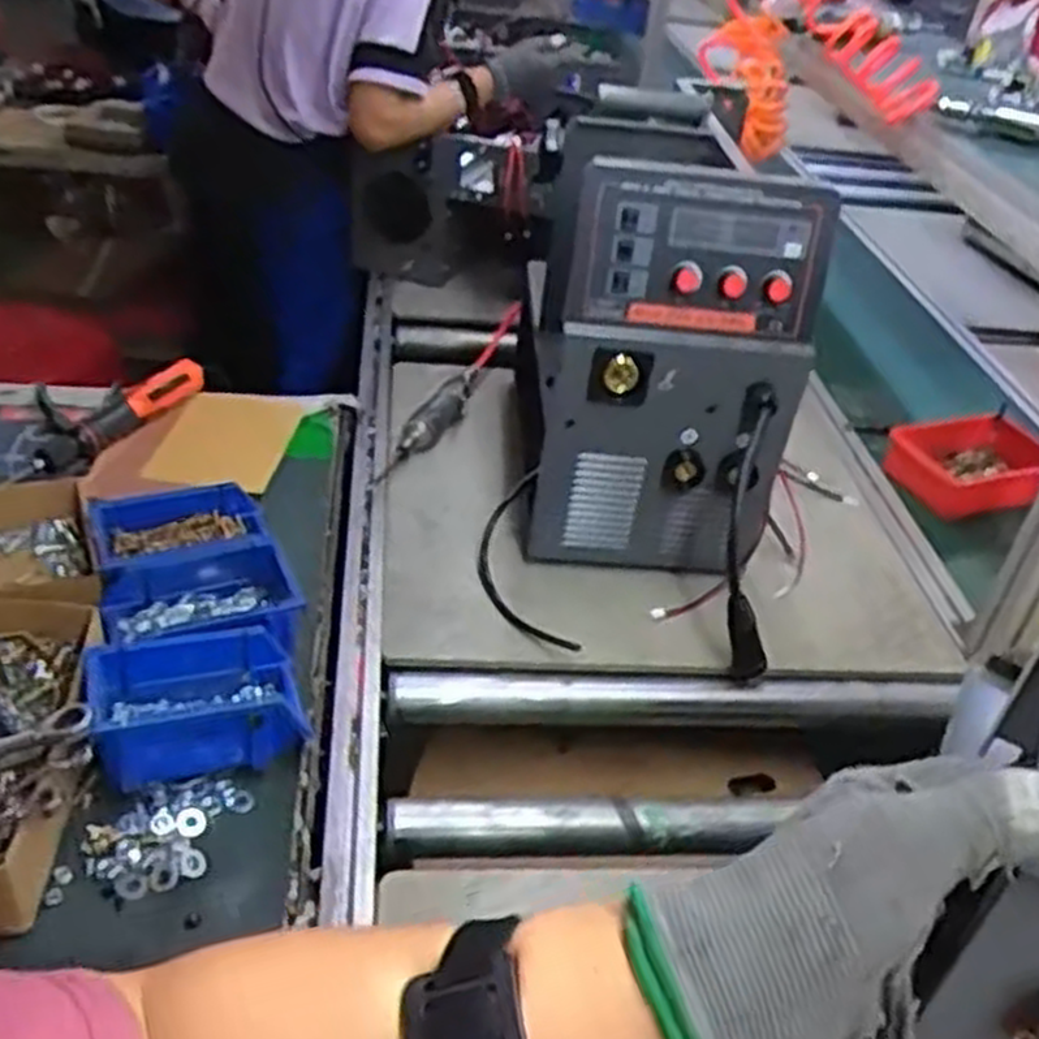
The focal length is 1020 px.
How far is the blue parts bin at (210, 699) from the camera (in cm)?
80.3
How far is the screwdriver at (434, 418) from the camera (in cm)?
128.4
